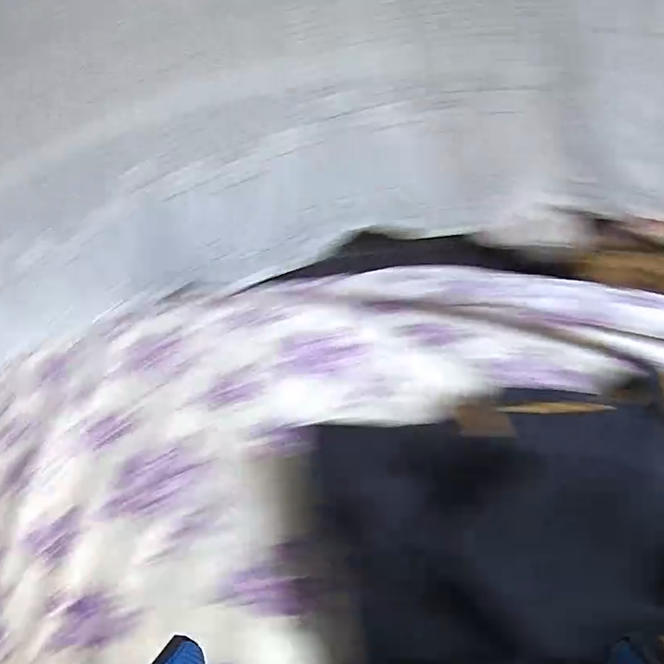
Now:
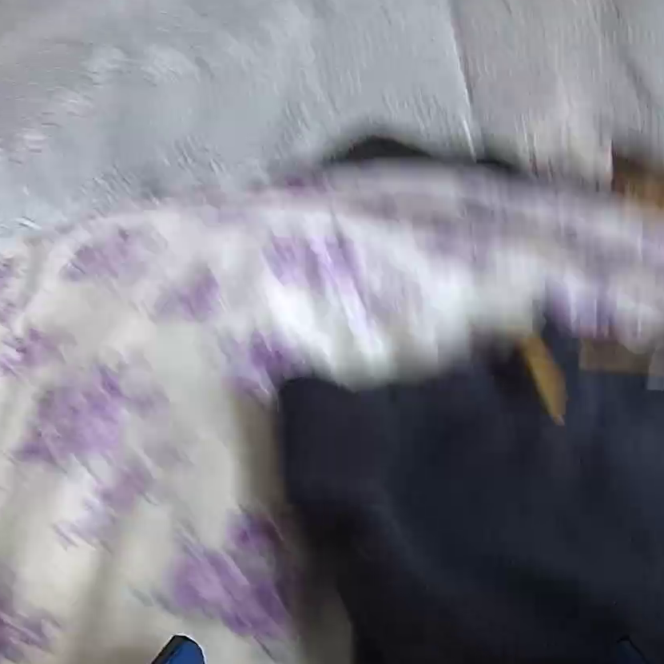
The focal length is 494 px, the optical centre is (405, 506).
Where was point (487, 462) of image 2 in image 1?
[443, 493]
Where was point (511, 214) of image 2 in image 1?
[483, 295]
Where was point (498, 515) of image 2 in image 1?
[447, 528]
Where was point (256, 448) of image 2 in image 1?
[283, 495]
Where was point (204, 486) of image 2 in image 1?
[247, 521]
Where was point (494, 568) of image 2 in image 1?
[439, 560]
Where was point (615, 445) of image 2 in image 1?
[544, 473]
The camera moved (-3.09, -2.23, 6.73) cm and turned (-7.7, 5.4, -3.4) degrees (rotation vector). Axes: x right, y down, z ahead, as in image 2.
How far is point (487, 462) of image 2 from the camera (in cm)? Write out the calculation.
Match in image 1: (443, 493)
Lens distortion: small
Corrected for the turn = (443, 493) rotated by (7.7, -5.4, 3.4) degrees = (399, 427)
Parallax in x = 399 - 487 = -88 px
Pixels from centre = 399 - 405 = -6 px
Depth = (focal length * move right - pixels from centre * move ahead) / parallax = (494 * (-3.09) - (-6) * 6.73) / (-88) = (-1526.46 - (-40.38)) / (-88) = -1486.08 / (-88) = 16.9 cm
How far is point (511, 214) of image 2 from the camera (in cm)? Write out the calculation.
Match in image 1: (483, 295)
Lens distortion: too large to triangulate
Depth ~ 27.9 cm
